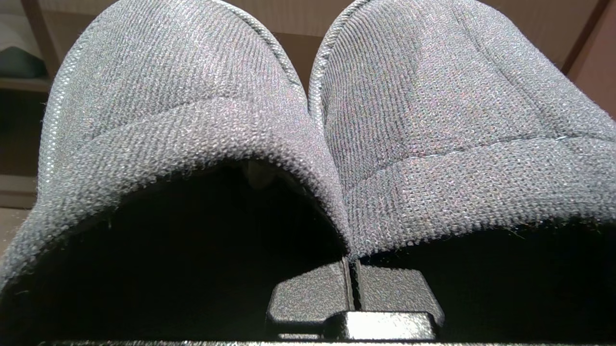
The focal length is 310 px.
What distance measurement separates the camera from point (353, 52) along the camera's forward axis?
12.4cm
